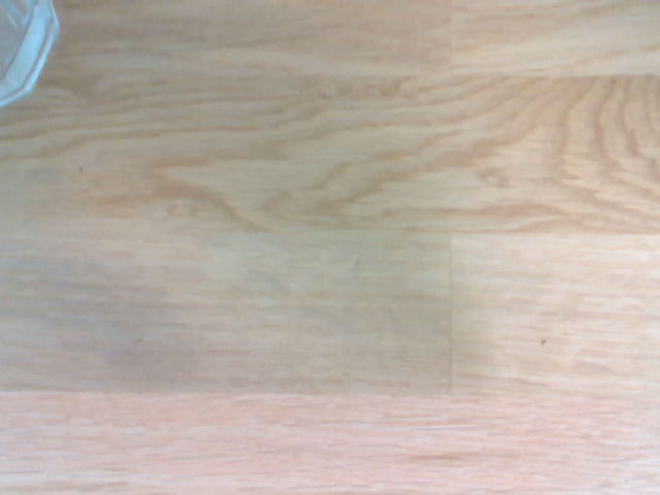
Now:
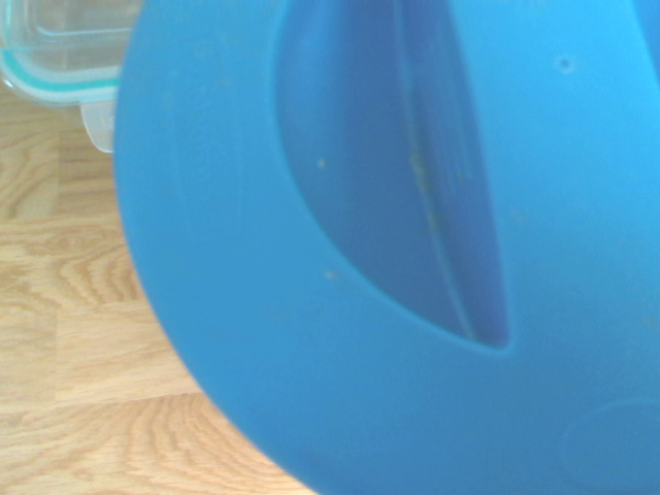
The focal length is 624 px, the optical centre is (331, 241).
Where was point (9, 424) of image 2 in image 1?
[382, 93]
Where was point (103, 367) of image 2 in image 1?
[524, 21]
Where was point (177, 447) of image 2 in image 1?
[638, 152]
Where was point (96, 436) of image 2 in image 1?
[513, 124]
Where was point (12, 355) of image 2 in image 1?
out of view
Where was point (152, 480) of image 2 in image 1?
[597, 196]
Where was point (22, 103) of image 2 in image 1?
out of view
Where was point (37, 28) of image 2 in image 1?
out of view
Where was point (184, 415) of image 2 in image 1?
[648, 106]
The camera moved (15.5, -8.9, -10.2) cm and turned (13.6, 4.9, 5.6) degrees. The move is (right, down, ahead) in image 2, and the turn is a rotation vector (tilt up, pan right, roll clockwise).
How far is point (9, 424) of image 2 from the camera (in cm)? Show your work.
In image 1: (382, 93)
Lens distortion: small
Without the rotation = (382, 93) rotated by (-13.6, -4.9, -5.6) degrees = (321, 242)
Parallax in x = 321 - 9 = 312 px
Pixels from centre = 321 - 331 = -10 px
Depth = (focal length · move right - pixels from centre · move ahead) / parallax = (624 · 15.5 - (-10) · (-10.2)) / 312 = (9672 - 102) / 312 = 9570 / 312 = 30.7 cm
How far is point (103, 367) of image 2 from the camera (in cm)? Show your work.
In image 1: (524, 21)
Lens distortion: small
Without the rotation = (524, 21) rotated by (-13.6, -4.9, -5.6) degrees = (444, 166)
Parallax in x = 444 - 103 = 341 px
Pixels from centre = 444 - 331 = 113 px
Depth = (focal length · move right - pixels from centre · move ahead) / parallax = (624 · 15.5 - 113 · (-10.2)) / 341 = (9672 - (-1152.6)) / 341 = 10824.6 / 341 = 31.7 cm
